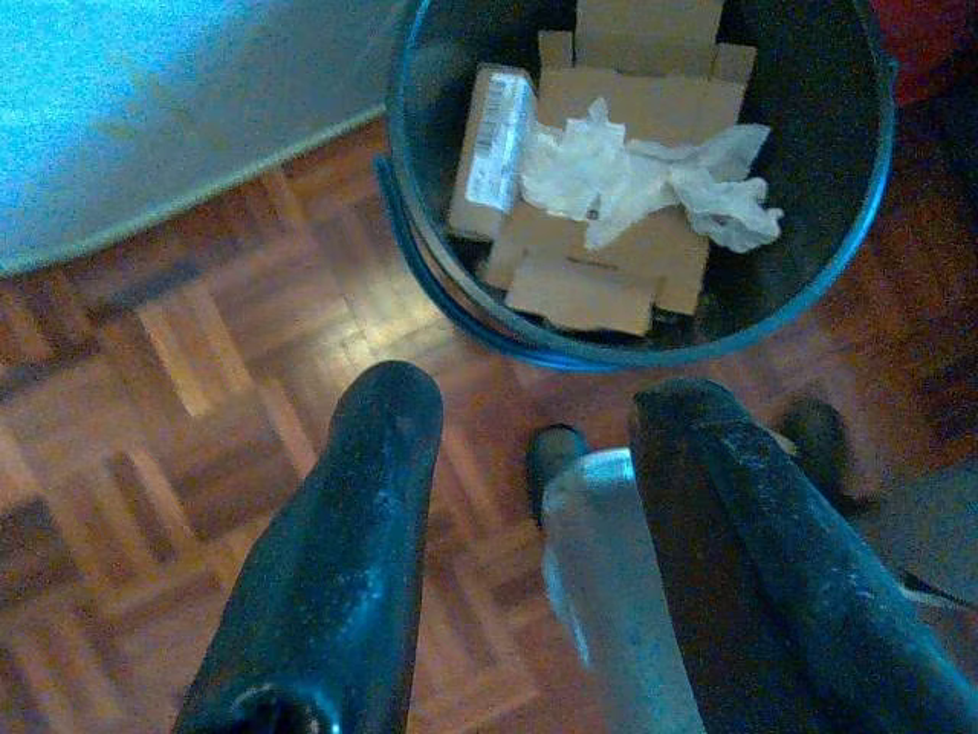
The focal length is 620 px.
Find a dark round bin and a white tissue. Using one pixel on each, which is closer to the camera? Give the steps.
Dark round bin: pixel (827, 205), depth: about 38.8 cm
White tissue: pixel (582, 175), depth: about 48.6 cm
Compare the depths: 38.8 < 48.6
Answer: dark round bin
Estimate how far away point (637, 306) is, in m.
0.464
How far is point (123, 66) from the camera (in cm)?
37.9
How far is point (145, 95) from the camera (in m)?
0.414
